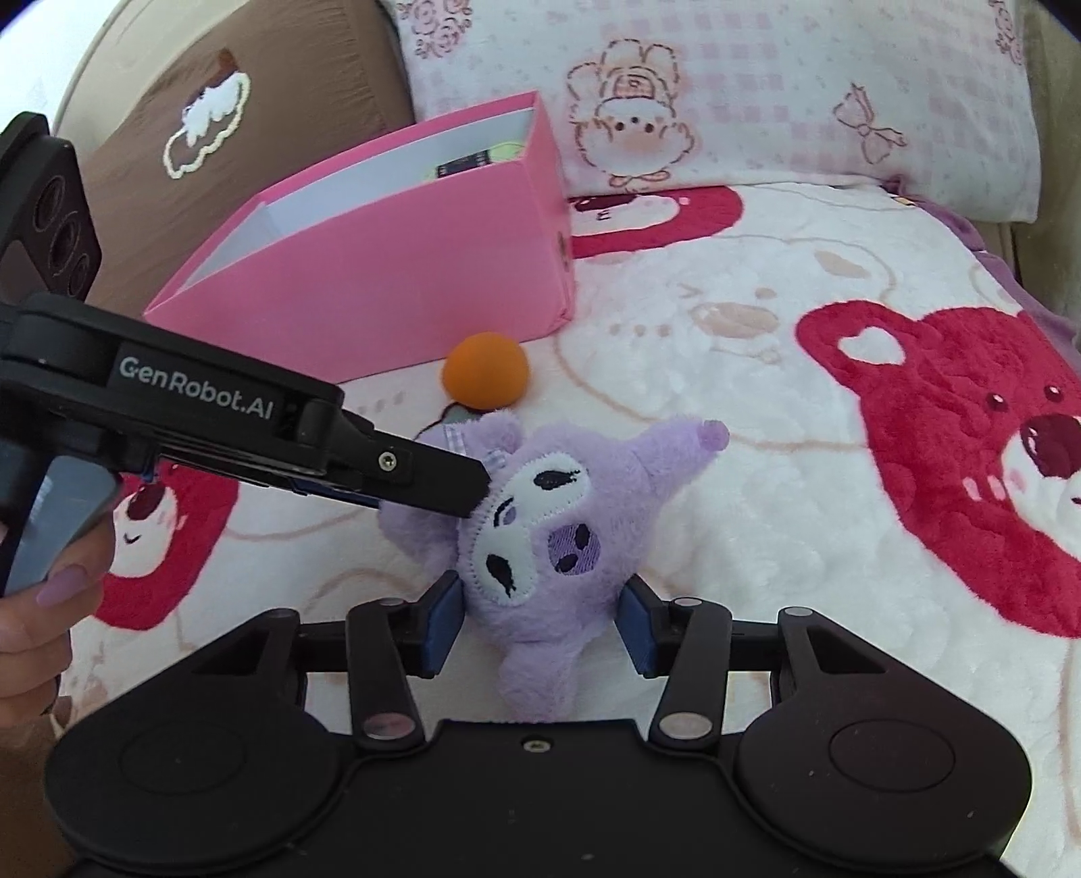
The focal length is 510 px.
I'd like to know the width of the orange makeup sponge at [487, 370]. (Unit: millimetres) Maybe 43 millimetres.
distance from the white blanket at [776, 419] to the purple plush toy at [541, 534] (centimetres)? Roughly 13.3 centimetres in a straight line.
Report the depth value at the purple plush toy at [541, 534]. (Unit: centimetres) Depth: 12.6 centimetres.
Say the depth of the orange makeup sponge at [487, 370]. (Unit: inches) Its depth is about 9.4 inches.
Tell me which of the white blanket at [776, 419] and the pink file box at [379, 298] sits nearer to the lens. The white blanket.
